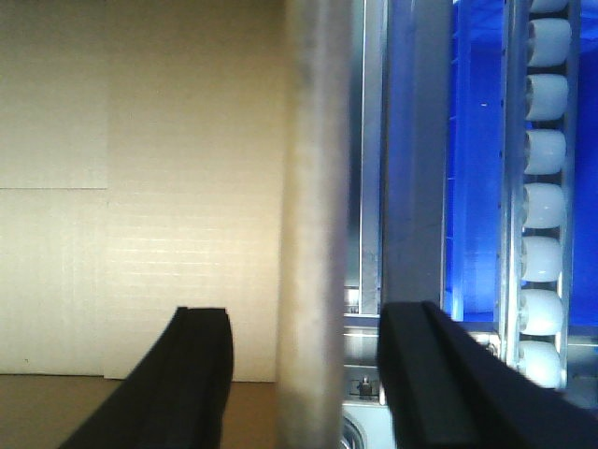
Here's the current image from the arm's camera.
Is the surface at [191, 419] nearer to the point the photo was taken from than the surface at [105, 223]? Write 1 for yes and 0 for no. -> 1
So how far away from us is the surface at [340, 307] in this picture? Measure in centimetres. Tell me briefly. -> 8.6 centimeters or so.
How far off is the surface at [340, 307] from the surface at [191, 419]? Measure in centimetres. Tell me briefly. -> About 3.2 centimeters, straight-line.
